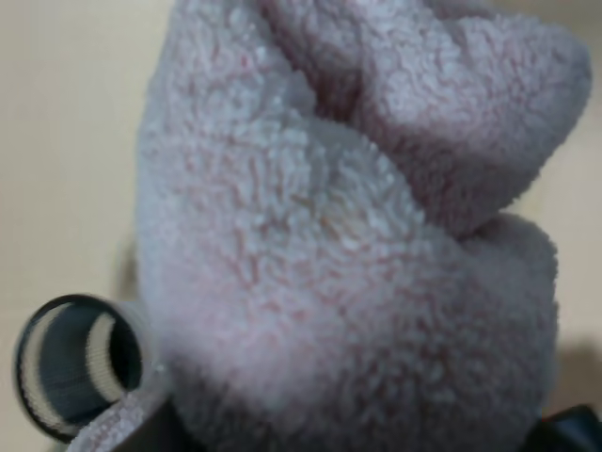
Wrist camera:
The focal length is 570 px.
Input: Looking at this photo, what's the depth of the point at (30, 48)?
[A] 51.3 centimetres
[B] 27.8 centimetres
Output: [A] 51.3 centimetres
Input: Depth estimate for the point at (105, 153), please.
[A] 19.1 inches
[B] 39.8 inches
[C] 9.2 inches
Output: [A] 19.1 inches
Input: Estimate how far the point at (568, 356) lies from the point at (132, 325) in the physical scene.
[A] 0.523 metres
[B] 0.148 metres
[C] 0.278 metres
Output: [C] 0.278 metres
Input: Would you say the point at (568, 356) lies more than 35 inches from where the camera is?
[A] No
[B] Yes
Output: [A] No
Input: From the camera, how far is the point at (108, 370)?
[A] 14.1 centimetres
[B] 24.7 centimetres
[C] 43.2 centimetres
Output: [C] 43.2 centimetres
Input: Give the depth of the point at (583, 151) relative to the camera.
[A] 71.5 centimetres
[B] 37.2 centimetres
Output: [B] 37.2 centimetres
